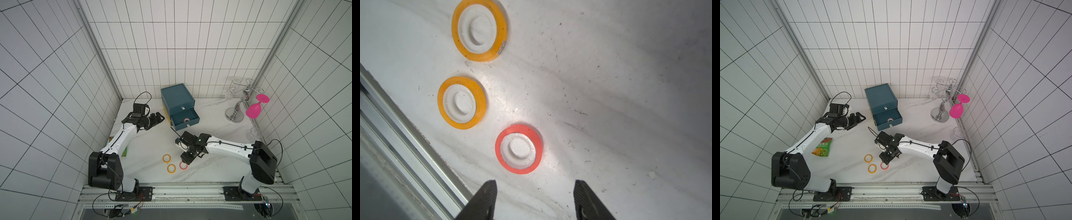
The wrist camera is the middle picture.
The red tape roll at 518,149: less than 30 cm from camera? yes
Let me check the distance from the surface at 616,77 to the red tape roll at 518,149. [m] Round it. 0.12 m
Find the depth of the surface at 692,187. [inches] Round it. 5 in
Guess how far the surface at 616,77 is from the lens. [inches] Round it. 5 in
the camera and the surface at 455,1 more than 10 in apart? no
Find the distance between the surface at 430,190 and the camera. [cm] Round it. 20 cm
